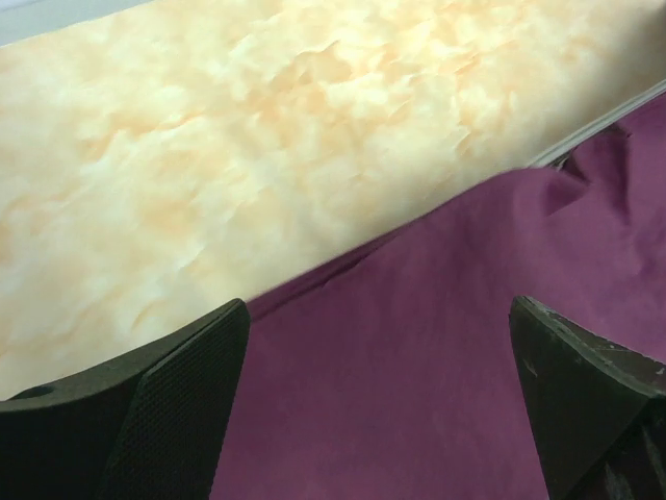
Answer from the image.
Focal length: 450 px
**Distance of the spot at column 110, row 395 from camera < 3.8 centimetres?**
no

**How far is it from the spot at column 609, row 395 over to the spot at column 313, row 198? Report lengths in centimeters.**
~20.0 centimetres

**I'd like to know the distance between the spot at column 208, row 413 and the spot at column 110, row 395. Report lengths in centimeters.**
~4.4 centimetres

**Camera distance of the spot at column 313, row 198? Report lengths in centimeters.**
~26.0 centimetres

